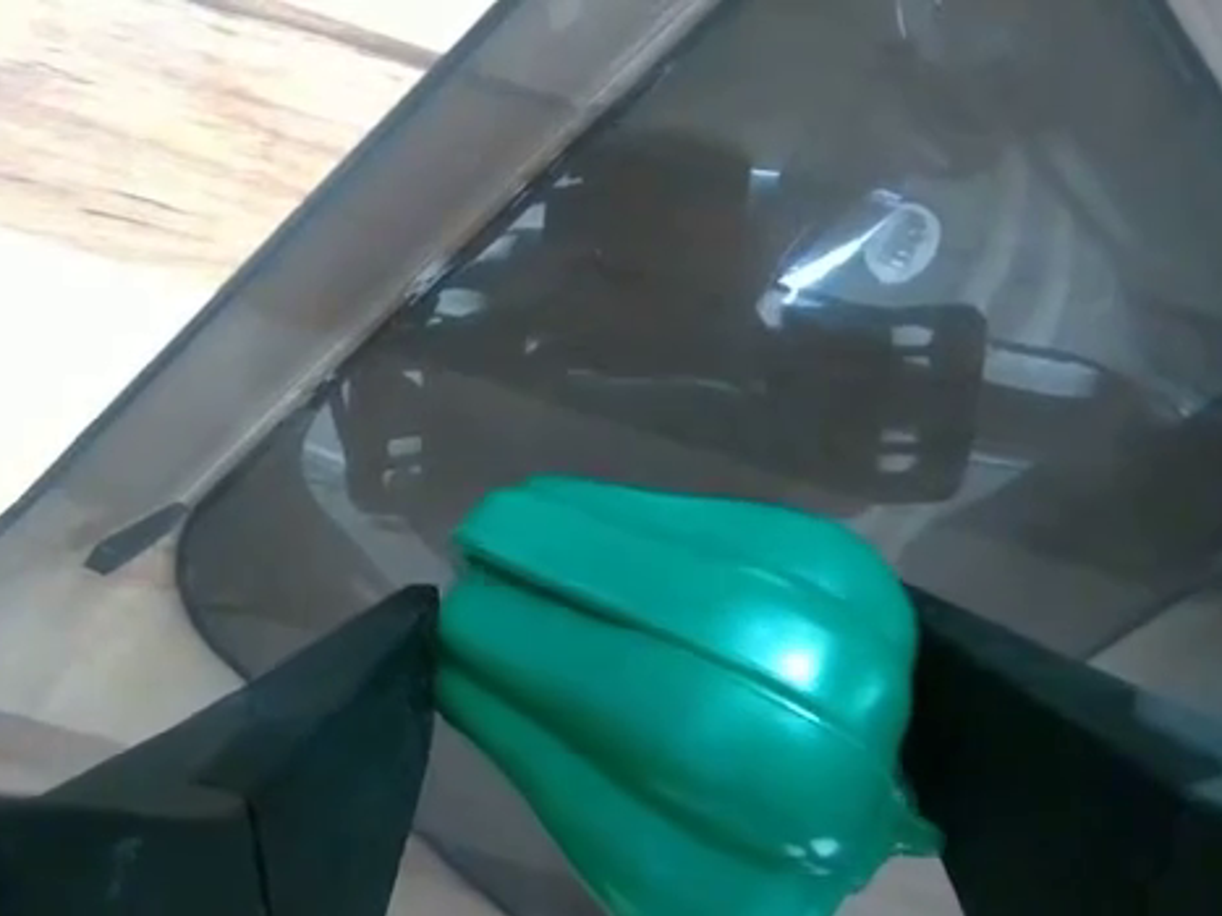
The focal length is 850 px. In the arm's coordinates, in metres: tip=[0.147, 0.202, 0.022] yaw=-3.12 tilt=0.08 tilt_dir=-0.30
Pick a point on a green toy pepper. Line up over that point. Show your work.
Green toy pepper: at (681, 629)
Going straight down, the gripper lands at: (665, 617)
Gap right in the picture ≈ 0.001 m
Gap up in the picture ≈ 0.011 m
Picture right, in the arm's axes = (cos(yaw), sin(yaw)) = (cos(-3.12), sin(-3.12)) = (-1.000, -0.022)
Picture up, in the arm's axes = (-sin(yaw), cos(yaw)) = (0.022, -1.000)
Move = gap right × picture right + gap up × picture up = 0.001 × (-1.000, -0.022) + 0.011 × (0.022, -1.000) = (-0.001, -0.011) m
Target = tip + move = (0.147, 0.202) + (-0.001, -0.011) = (0.146, 0.191) m
Distance to move = √((-0.001)² + (-0.011)²) = 0.011 m
Lined up before the move (within 0.02 m)? 0.011 < 0.02, so yes
